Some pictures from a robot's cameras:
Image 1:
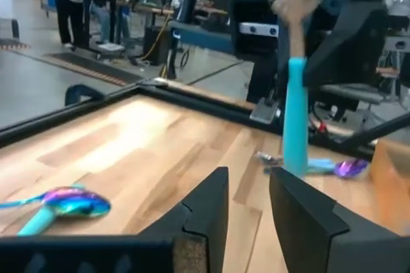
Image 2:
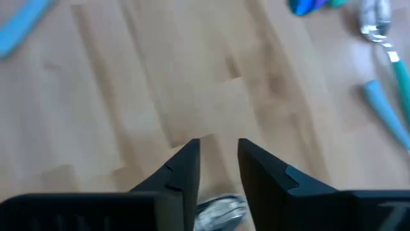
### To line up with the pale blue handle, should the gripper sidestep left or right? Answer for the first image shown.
right

